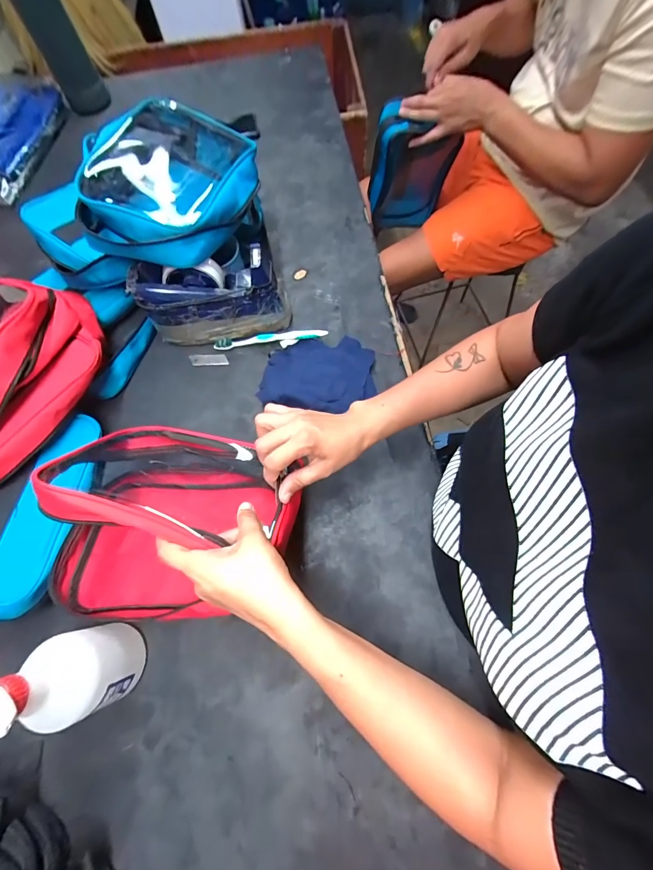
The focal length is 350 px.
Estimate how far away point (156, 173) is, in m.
0.435
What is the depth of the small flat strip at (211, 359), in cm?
54.8
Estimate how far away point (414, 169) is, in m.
0.775
